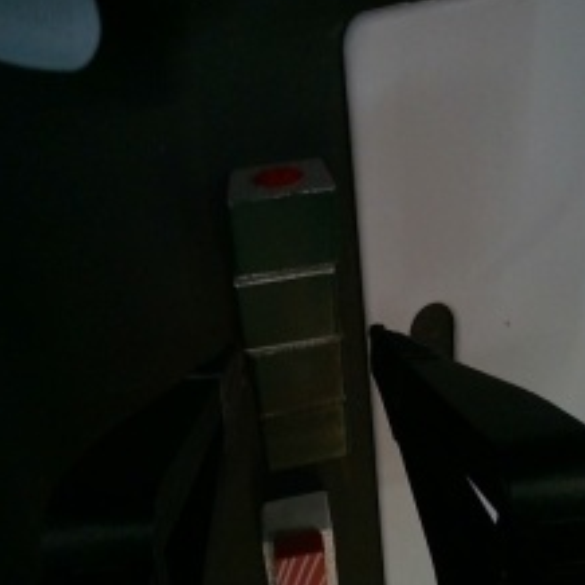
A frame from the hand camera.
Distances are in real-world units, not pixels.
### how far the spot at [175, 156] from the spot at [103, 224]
2.9 centimeters

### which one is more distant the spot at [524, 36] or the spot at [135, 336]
the spot at [135, 336]

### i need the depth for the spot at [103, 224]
13.1 centimeters

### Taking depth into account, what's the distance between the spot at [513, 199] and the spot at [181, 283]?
11.1 centimeters

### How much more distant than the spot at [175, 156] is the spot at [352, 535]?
4.8 centimeters

